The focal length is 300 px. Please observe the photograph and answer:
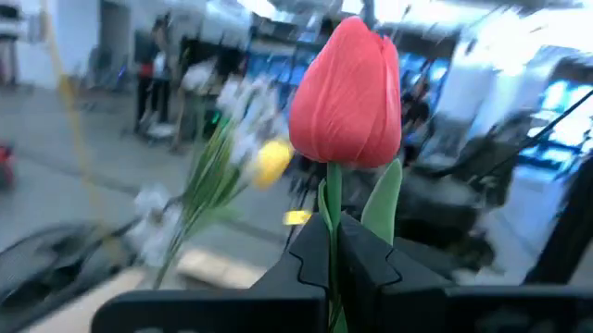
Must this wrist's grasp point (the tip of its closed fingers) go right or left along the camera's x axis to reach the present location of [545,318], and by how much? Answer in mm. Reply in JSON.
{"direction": "right", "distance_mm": 18}

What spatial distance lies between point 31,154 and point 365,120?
4.063 metres

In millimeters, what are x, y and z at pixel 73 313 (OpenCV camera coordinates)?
(-309, 197, 407)

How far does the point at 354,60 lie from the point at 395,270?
0.207ft

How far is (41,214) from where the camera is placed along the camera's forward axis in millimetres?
2180

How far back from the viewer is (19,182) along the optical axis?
2.522 meters

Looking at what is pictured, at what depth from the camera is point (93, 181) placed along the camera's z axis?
9.170 ft

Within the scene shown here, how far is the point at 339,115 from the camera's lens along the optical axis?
0.093 m

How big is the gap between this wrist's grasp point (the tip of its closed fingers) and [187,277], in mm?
713

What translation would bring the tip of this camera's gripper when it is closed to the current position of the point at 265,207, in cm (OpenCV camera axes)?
(-35.0, 37.0, 295.0)

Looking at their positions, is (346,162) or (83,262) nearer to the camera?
(346,162)

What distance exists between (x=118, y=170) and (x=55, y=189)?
0.614 m

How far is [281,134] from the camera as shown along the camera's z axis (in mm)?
340

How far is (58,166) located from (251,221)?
6.666 ft

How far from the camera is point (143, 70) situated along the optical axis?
382.6 centimetres

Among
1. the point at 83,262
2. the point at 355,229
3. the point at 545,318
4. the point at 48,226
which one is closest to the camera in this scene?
the point at 545,318

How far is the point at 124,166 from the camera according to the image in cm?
326.2

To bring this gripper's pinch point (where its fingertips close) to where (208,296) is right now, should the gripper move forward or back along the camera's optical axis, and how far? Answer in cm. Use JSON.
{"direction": "back", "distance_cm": 7.5}

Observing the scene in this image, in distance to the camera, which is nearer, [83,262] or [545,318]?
[545,318]

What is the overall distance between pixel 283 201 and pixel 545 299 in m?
3.289

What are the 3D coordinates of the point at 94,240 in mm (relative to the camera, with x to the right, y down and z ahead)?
(-925, 319, 1341)

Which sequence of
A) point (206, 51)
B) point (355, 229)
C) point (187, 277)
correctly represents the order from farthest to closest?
point (206, 51), point (187, 277), point (355, 229)

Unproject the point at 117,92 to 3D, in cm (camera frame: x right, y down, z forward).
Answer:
(-309.5, -130.6, 506.6)

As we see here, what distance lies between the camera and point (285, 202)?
10.760 feet

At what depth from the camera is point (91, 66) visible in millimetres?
4882

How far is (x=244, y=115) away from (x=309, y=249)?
11.19 inches

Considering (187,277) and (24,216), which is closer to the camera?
(187,277)
